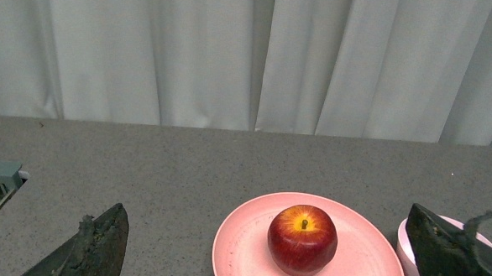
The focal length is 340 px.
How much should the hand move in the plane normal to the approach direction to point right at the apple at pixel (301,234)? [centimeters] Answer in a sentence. In gripper coordinates, pointing the fingers straight at the apple at pixel (301,234) calls for a shift of 7 cm to the right and 20 cm down.
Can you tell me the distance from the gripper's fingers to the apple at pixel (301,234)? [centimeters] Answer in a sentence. From the fingertips, the distance to the apple at pixel (301,234) comes to 29 cm.
